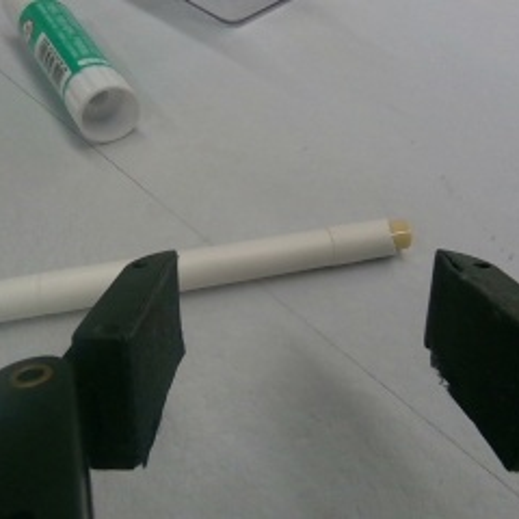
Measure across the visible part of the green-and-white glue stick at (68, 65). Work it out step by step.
True size ≈ 2.3 cm
Opposite edges: (47, 78), (98, 48)
Apparent size = sqrt((98 - 47)^2 + (78 - 48)^2) = 59 px
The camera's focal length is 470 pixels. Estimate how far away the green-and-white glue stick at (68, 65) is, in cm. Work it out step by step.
Depth = focal length * true size / apparent size = 470 * 2.3 / 59 = 18.3 cm
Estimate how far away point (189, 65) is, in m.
0.222
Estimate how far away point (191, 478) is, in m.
0.121
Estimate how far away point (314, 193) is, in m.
0.179
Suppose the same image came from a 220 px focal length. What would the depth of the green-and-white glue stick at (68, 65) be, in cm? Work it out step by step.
Depth = focal length * true size / apparent size = 220 * 2.3 / 59 = 8.6 cm
